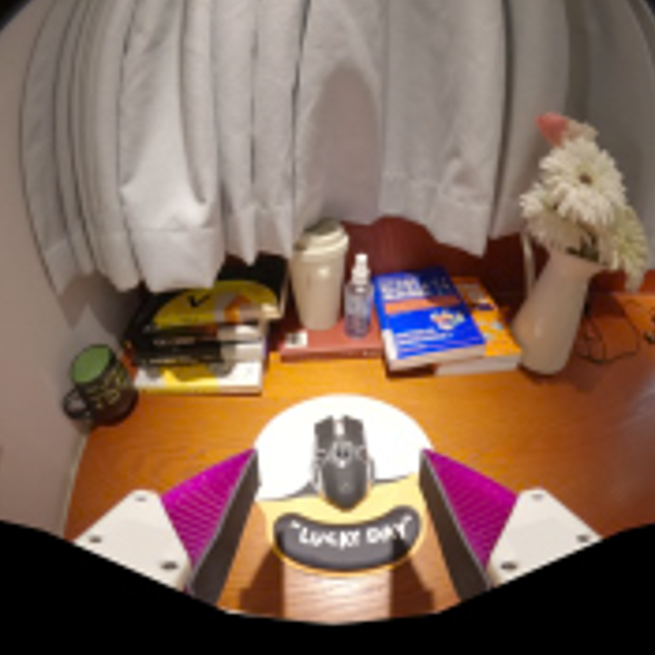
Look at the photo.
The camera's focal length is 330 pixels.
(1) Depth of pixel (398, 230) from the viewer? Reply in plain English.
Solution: Looks like 55.4 cm.
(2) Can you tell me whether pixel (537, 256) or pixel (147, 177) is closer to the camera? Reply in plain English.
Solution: Pixel (147, 177), by the look of it.
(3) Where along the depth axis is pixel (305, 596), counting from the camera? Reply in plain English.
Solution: Depth: 25.4 cm.
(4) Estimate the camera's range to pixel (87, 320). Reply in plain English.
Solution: It's roughly 43.8 cm from the lens.
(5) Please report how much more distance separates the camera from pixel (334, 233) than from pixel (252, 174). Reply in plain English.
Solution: Around 11.4 cm deeper.
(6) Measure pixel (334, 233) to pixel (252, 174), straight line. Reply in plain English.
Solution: It comes to 15.0 cm.
